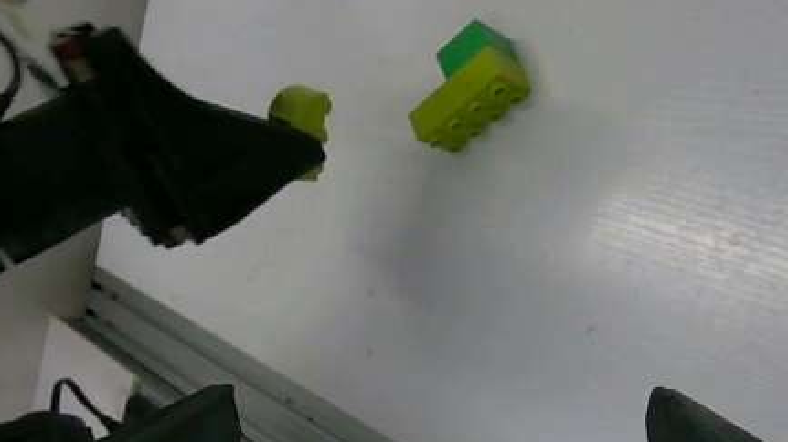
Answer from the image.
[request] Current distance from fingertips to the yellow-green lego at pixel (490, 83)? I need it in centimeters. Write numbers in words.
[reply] Twenty-seven centimetres
